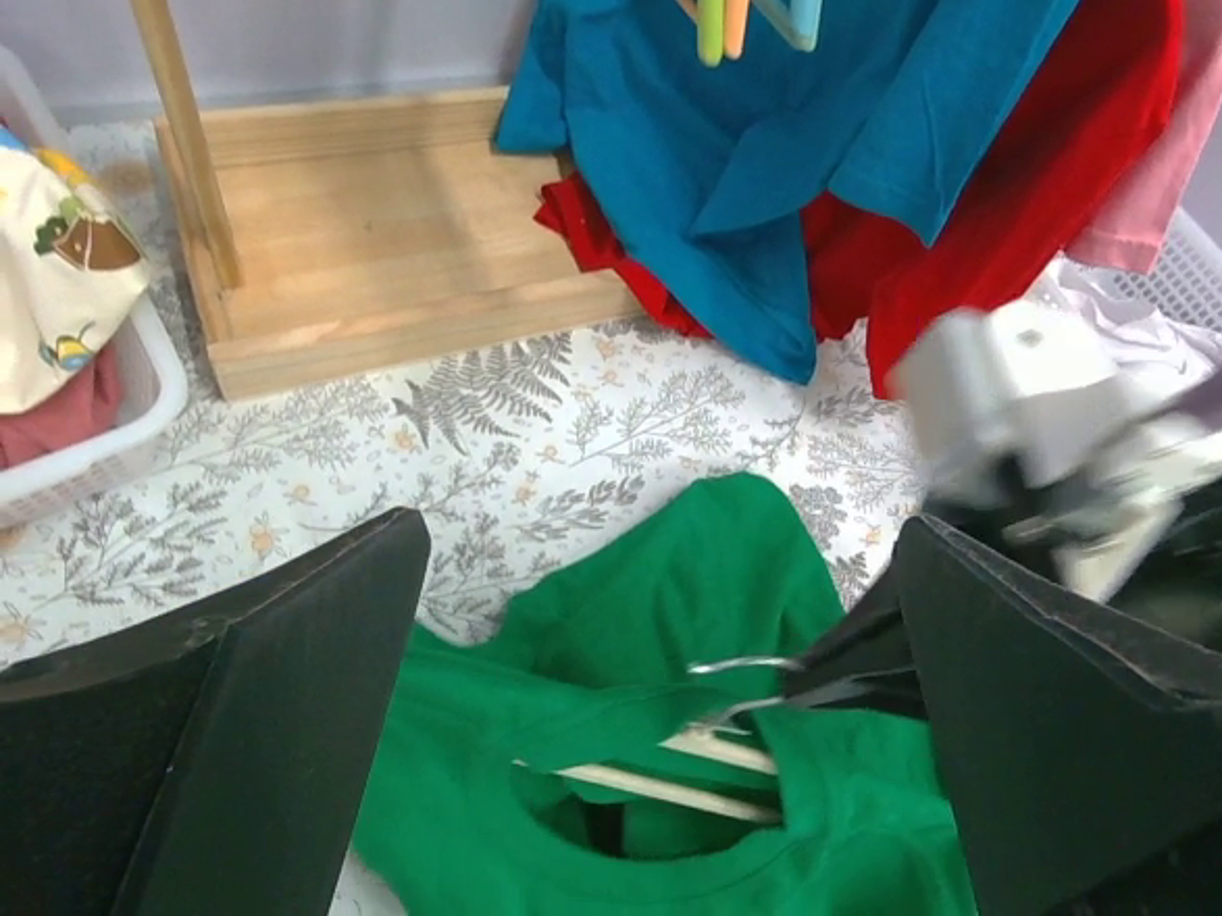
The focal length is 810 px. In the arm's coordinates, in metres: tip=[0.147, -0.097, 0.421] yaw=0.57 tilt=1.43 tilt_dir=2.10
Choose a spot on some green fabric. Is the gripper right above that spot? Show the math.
Green fabric: at (529, 864)
Going straight down, the gripper lands at: (518, 746)
Gap right in the image ~ 0.021 m
Gap up in the image ~ -0.040 m
Image right, in the arm's axes = (cos(yaw), sin(yaw)) = (cos(0.57), sin(0.57)) = (0.842, 0.540)
Image up, in the arm's axes = (-sin(yaw), cos(yaw)) = (-0.540, 0.842)
Move = gap right * image right + gap up * image up = 0.021 * (0.842, 0.540) + (-0.040) * (-0.540, 0.842) = (0.039, -0.022) m
New position = tip + move = (0.147, -0.097) + (0.039, -0.022) = (0.186, -0.119) m
Distance to move = sqrt(0.039**2 + (-0.022)**2) = 0.045 m
Lined up (within 0.02 m)? 0.045 >= 0.02, so no
